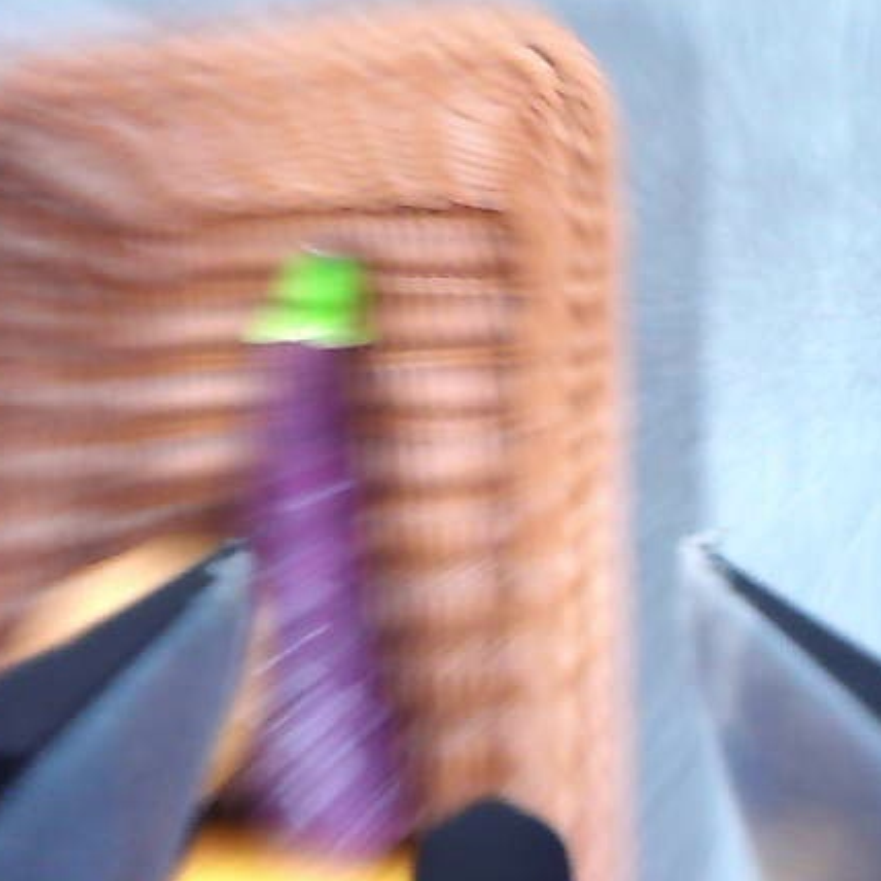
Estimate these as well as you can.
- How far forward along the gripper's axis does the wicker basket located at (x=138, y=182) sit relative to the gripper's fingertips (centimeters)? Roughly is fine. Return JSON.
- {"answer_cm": 19}
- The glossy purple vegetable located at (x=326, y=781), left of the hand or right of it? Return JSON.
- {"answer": "left"}
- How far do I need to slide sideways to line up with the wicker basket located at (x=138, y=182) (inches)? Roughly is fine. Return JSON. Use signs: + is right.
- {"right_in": -4}
